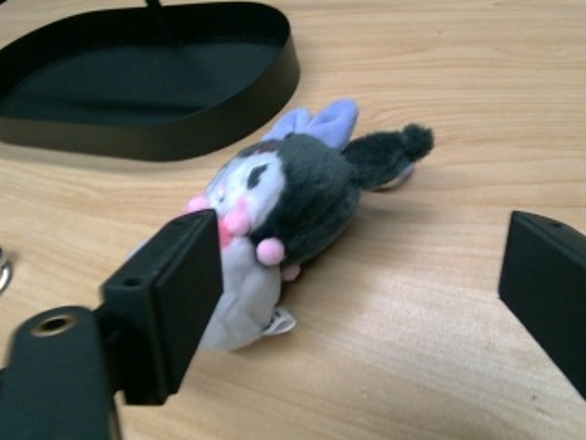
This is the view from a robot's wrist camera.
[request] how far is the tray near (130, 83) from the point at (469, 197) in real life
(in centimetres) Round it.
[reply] They're about 29 cm apart.
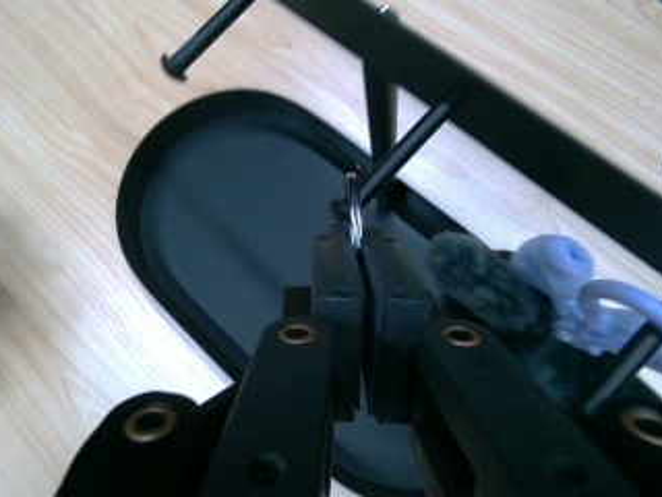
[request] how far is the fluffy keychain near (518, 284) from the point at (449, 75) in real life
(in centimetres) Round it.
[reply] They're about 7 cm apart.
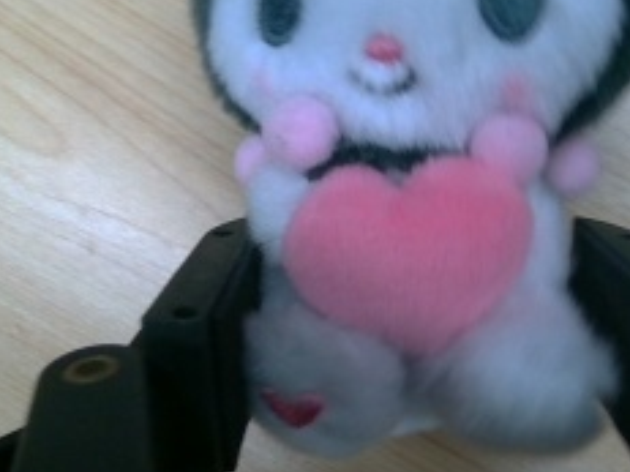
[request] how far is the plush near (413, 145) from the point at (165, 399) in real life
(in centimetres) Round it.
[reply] They're about 4 cm apart.
